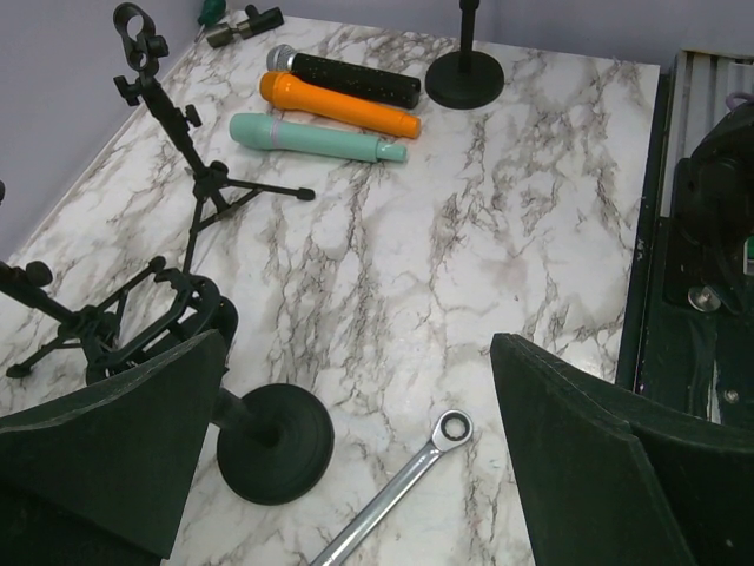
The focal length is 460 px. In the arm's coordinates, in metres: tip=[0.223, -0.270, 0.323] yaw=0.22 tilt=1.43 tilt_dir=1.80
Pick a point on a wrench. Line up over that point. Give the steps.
Wrench: at (443, 441)
Spot straight below the gripper: (410, 488)
Error right in the image ≈ 0.032 m
Error up in the image ≈ 0.038 m
Image right, in the arm's axes = (cos(yaw), sin(yaw)) = (cos(0.22), sin(0.22)) = (0.976, 0.218)
Image up, in the arm's axes = (-sin(yaw), cos(yaw)) = (-0.218, 0.976)
Move = error right * image right + error up * image up = 0.032 * (0.976, 0.218) + 0.038 * (-0.218, 0.976) = (0.023, 0.044) m
New position = tip + move = (0.223, -0.270) + (0.023, 0.044) = (0.246, -0.226) m
Length of the move = sqrt(0.023^2 + 0.044^2) = 0.050 m
Lined up to begin with (within 0.02 m)? 0.050 >= 0.02, so no
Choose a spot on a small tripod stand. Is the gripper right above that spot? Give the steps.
Small tripod stand: at (145, 50)
Spot straight below the gripper: (410, 488)
Error right in the image ≈ -0.209 m
Error up in the image ≈ 0.331 m
Image right, in the arm's axes = (cos(yaw), sin(yaw)) = (cos(0.22), sin(0.22)) = (0.976, 0.218)
Image up, in the arm's axes = (-sin(yaw), cos(yaw)) = (-0.218, 0.976)
Move = error right * image right + error up * image up = -0.209 * (0.976, 0.218) + 0.331 * (-0.218, 0.976) = (-0.276, 0.277) m
New position = tip + move = (0.223, -0.270) + (-0.276, 0.277) = (-0.053, 0.007) m
Length of the move = sqrt((-0.276)^2 + 0.277^2) = 0.391 m
Lined up (within 0.02 m)? 0.391 >= 0.02, so no
